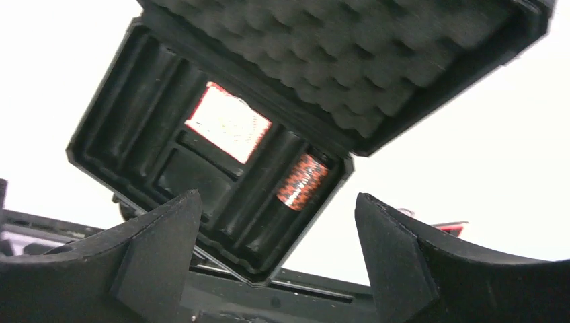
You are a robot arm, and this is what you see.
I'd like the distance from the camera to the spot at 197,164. Around 408 millimeters
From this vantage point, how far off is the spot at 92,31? Around 399 millimeters
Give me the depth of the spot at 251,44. Around 311 millimeters
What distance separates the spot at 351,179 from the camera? Around 400 millimeters
